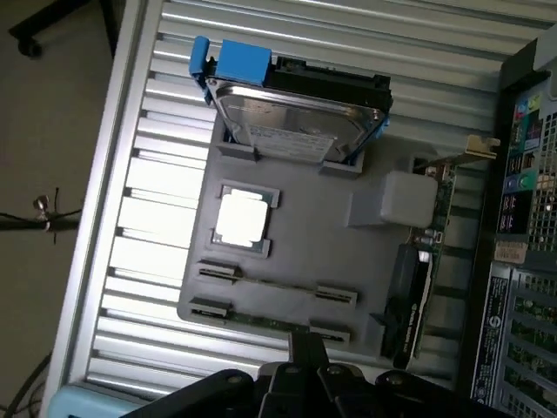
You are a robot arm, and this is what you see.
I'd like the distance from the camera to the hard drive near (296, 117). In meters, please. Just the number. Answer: 0.203
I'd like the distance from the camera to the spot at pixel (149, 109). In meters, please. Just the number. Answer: 0.342
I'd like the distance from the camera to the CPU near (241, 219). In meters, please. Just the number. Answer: 0.313
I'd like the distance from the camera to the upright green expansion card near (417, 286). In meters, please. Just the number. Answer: 0.251
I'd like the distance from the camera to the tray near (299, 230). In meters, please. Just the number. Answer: 0.325
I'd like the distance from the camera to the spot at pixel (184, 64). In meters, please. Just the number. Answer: 0.344
